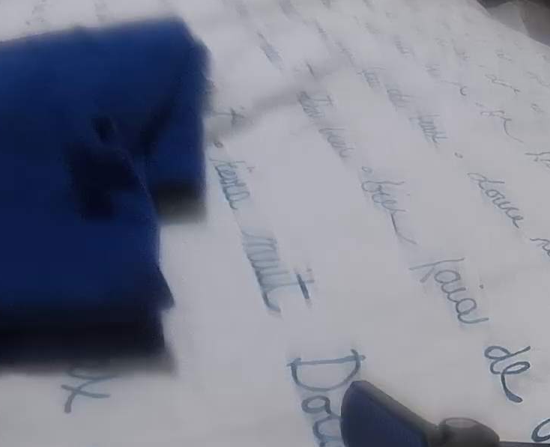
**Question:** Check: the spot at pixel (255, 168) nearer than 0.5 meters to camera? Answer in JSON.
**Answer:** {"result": true}

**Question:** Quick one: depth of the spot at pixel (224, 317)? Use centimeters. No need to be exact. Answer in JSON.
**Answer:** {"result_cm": 18}

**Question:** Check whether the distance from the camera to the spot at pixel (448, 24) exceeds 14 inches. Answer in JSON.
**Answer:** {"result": true}

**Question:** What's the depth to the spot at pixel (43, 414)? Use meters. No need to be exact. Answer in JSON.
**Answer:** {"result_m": 0.14}

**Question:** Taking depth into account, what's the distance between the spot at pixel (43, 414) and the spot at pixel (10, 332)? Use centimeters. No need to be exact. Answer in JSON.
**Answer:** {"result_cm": 3}

